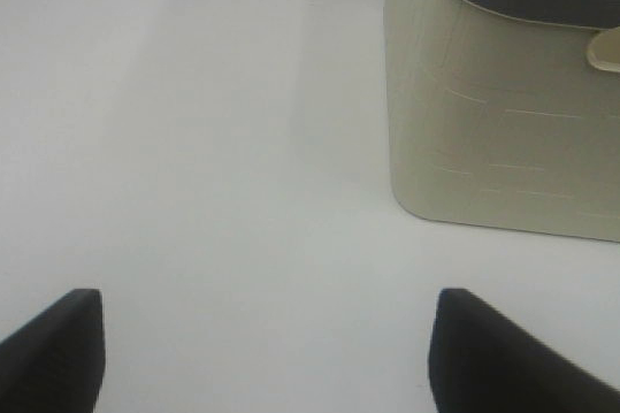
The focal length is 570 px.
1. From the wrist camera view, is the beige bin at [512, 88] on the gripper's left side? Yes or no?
no
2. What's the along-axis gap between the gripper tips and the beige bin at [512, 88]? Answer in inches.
8.6
